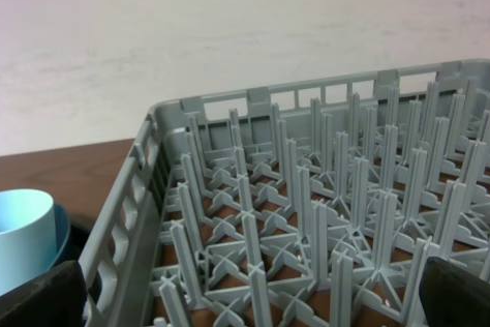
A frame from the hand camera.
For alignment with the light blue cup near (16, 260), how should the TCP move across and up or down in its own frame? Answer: left by 7.5 inches, then down by 4.3 inches
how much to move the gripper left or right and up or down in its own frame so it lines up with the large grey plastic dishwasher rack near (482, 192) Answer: right by 9.8 inches, then down by 4.1 inches
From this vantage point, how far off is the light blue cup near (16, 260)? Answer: 10.6 inches
